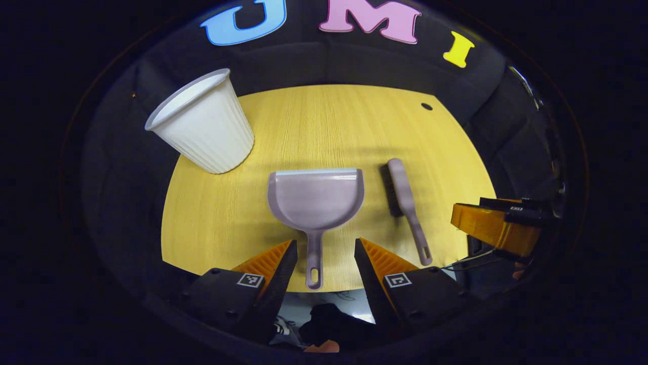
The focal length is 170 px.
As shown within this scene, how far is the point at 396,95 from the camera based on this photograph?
1.524 ft

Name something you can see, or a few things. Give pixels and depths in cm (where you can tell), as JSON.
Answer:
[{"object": "yellow wooden table", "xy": [328, 126], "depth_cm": 39.3}, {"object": "grey-lilac dustpan", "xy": [315, 200]}, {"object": "white ribbed garbage bin", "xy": [202, 121]}, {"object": "small broom", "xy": [403, 200], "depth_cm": 27.1}]

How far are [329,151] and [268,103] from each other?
0.297 m

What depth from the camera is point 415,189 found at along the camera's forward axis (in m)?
0.319

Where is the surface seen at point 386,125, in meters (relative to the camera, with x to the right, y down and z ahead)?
(0.176, -0.187, 0.400)

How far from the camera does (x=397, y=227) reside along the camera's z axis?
292mm

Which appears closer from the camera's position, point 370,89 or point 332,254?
point 332,254

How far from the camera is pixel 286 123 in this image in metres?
0.401

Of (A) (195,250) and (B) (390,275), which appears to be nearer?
(B) (390,275)

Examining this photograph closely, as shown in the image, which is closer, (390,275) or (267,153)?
(390,275)

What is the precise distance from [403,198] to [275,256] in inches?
9.65

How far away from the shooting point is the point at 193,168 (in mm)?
366

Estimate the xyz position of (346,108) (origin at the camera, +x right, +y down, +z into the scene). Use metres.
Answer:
(0.068, -0.257, 0.425)

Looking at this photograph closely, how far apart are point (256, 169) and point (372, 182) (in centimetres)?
26.1

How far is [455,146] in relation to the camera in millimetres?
382

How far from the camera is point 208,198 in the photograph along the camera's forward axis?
1.065 ft

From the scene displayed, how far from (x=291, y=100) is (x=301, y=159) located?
0.860 ft

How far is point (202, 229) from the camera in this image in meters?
0.292
